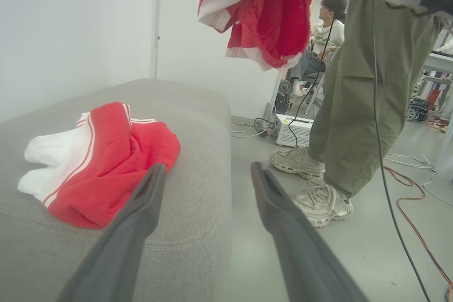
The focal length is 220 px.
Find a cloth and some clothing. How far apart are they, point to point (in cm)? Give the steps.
Cloth: pixel (99, 156), depth ≈ 29.8 cm
Clothing: pixel (343, 140), depth ≈ 69.2 cm
Offset across the image ≈ 58.7 cm
Depth offset = 69.2 - 29.8 = 39.4 cm
Straight-line distance = √(offset across the image² + depth offset²) = √(58.7² + 39.4²) = 70.7 cm
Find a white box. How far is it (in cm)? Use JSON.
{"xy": [302, 124], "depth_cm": 137.5}
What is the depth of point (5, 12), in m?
0.518
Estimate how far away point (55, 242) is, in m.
0.260
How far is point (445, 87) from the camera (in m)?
2.538
